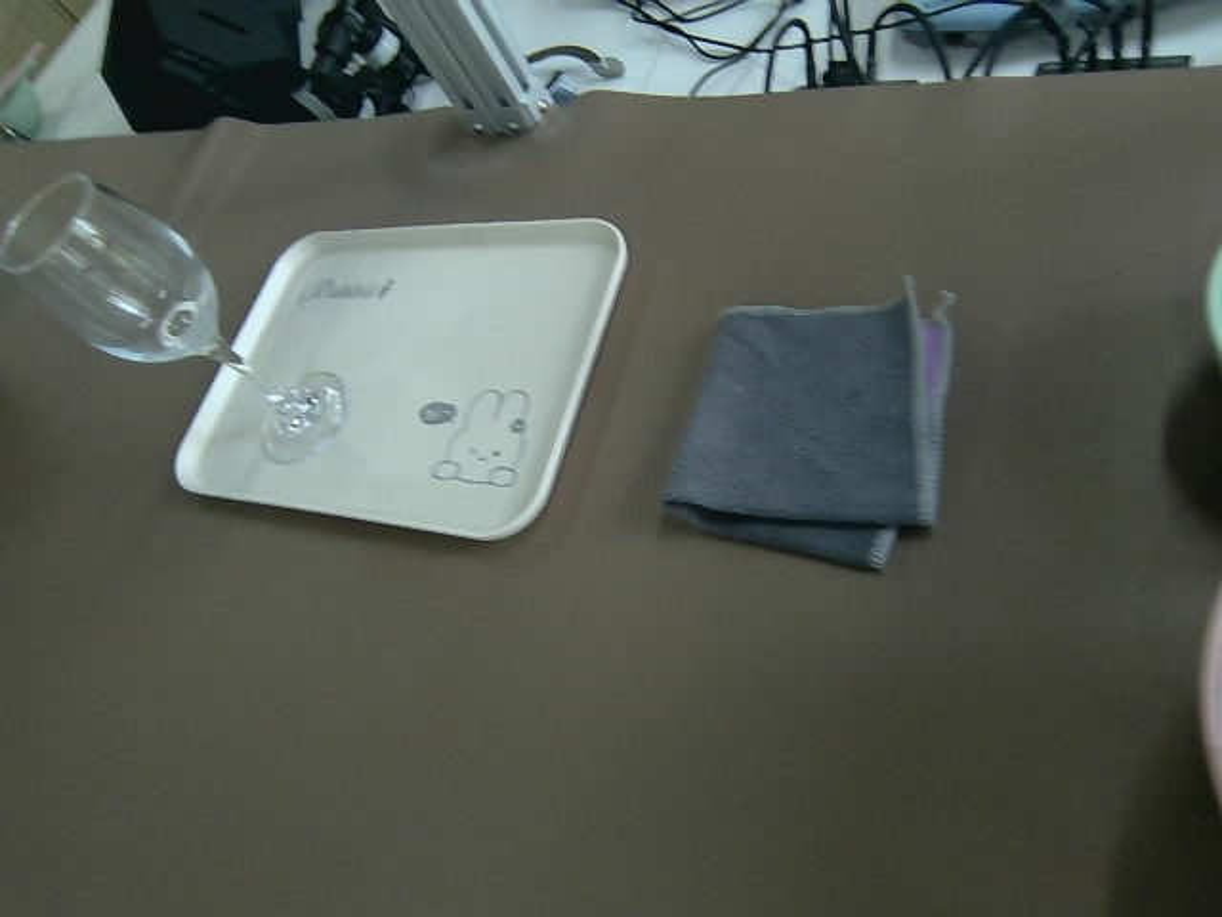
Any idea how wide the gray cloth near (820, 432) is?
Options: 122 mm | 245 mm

122 mm

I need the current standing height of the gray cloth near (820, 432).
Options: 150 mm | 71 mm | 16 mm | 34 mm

16 mm

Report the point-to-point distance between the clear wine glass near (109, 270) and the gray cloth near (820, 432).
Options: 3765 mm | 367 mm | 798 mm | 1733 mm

367 mm

